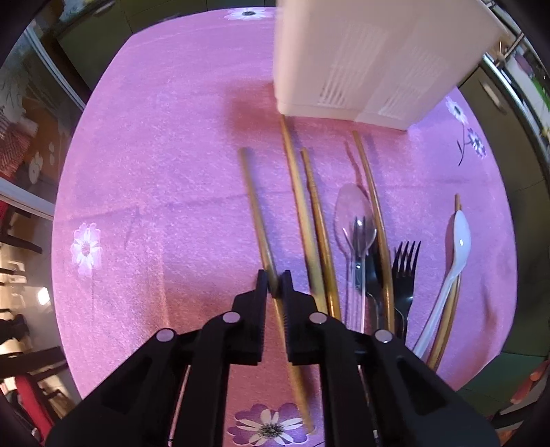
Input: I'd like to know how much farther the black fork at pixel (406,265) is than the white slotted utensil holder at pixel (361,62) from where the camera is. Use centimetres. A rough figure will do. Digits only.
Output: 4
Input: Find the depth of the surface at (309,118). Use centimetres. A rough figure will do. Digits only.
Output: 15
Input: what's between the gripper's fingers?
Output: a thin wooden chopstick
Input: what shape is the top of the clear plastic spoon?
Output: it's a rounded oval.
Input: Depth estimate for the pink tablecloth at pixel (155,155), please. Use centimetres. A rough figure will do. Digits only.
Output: 14
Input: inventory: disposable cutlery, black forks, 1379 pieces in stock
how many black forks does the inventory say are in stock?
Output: the inventory lists 1379 pieces.
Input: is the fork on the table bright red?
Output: no, the fork is black
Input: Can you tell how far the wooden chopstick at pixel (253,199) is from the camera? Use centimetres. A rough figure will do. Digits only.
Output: 14
